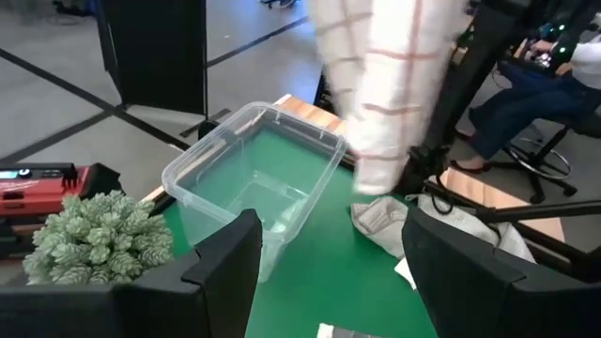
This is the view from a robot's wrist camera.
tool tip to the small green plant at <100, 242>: 29.8 cm
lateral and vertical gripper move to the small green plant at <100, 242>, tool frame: left: 21.8 cm, down: 11.8 cm
